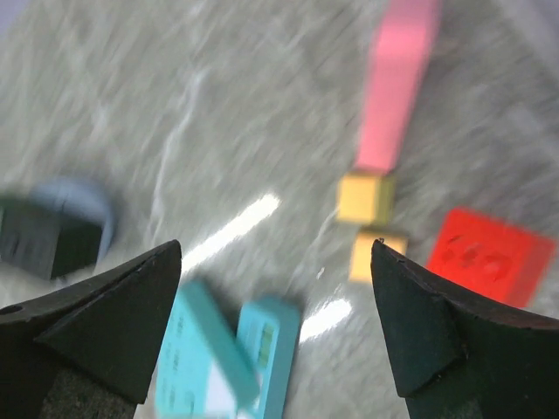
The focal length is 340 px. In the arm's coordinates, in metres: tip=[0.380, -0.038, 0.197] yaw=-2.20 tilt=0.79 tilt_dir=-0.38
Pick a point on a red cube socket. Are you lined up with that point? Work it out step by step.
Red cube socket: at (490, 257)
Where the gripper would land, going straight down: (330, 205)
Offset right in the image ~ 0.120 m
Offset up in the image ~ -0.026 m
Image right, in the arm's axes = (cos(yaw), sin(yaw)) = (cos(-2.20), sin(-2.20)) = (-0.589, -0.808)
Image up, in the arm's axes = (-sin(yaw), cos(yaw)) = (0.808, -0.589)
Move = offset right * image right + offset up * image up = 0.120 * (-0.589, -0.808) + (-0.026) * (0.808, -0.589) = (-0.092, -0.082) m
Target = tip + move = (0.380, -0.038) + (-0.092, -0.082) = (0.288, -0.120) m
Length of the move = sqrt((-0.092)**2 + (-0.082)**2) = 0.123 m
Lined up (within 0.02 m)? 0.123 >= 0.02, so no
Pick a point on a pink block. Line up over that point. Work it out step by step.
Pink block: at (406, 35)
Where the gripper would land, going straight down: (330, 205)
Offset right in the image ~ 0.057 m
Offset up in the image ~ 0.111 m
Image right, in the arm's axes = (cos(yaw), sin(yaw)) = (cos(-2.20), sin(-2.20)) = (-0.589, -0.808)
Image up, in the arm's axes = (-sin(yaw), cos(yaw)) = (0.808, -0.589)
Move = offset right * image right + offset up * image up = 0.057 * (-0.589, -0.808) + 0.111 * (0.808, -0.589) = (0.056, -0.111) m
Target = tip + move = (0.380, -0.038) + (0.056, -0.111) = (0.436, -0.149) m
Length of the move = sqrt(0.056**2 + (-0.111)**2) = 0.124 m
Lined up before moving (within 0.02 m)? 0.124 >= 0.02, so no
